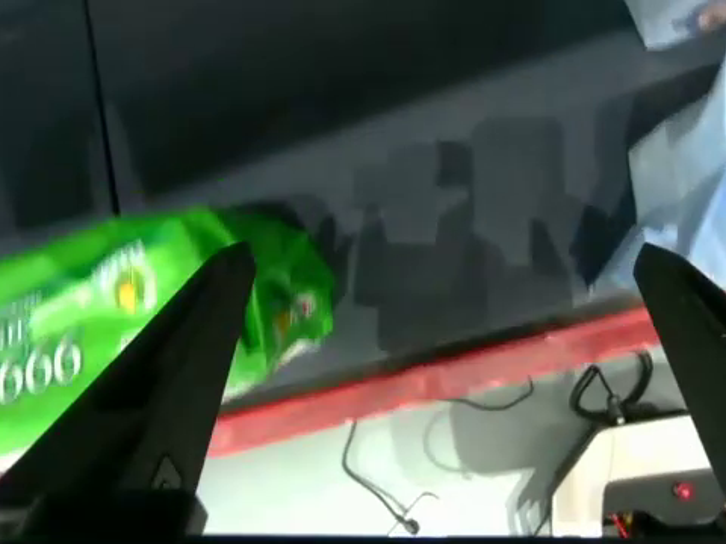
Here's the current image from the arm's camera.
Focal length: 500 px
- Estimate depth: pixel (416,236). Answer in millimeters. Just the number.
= 262
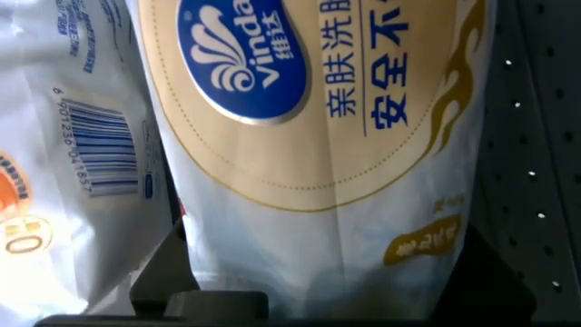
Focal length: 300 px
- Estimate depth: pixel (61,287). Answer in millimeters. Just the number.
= 74
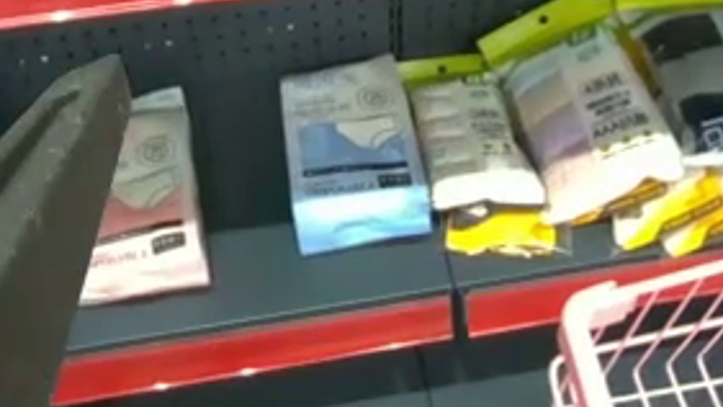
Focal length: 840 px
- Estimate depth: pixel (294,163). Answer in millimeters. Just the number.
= 747
